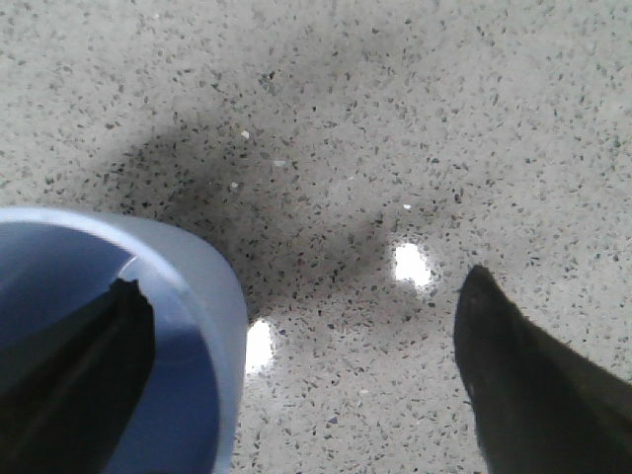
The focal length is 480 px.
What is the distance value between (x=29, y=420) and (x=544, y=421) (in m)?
0.076

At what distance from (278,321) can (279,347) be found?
0.010 meters

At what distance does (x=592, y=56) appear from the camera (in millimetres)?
198

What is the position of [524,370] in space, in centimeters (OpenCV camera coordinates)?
(3.5, 2.6, 8.3)

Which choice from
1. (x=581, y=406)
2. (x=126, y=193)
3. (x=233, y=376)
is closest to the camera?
(x=581, y=406)

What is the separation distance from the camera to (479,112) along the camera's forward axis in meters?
0.198

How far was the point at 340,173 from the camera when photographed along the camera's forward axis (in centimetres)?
19.7

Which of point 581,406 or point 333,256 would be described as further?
point 333,256

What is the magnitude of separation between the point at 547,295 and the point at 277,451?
126 millimetres

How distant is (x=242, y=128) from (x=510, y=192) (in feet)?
0.366

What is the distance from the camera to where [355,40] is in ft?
0.646

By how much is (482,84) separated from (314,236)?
9.2 centimetres

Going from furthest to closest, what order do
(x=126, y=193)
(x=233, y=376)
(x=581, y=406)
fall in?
1. (x=126, y=193)
2. (x=233, y=376)
3. (x=581, y=406)

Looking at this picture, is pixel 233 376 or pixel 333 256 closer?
pixel 233 376

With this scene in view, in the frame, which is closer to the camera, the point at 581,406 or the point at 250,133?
the point at 581,406

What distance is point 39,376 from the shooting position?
0.224ft

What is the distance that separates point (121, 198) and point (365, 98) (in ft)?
0.349

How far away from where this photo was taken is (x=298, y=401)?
0.197 m

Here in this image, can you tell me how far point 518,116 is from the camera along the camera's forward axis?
7.79 inches

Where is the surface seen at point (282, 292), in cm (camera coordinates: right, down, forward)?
(-1.4, 3.2, 19.7)

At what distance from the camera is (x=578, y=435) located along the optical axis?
6.9 centimetres

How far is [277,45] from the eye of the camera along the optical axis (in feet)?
0.644

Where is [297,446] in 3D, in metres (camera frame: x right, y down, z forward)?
(-0.008, 0.094, 0.197)
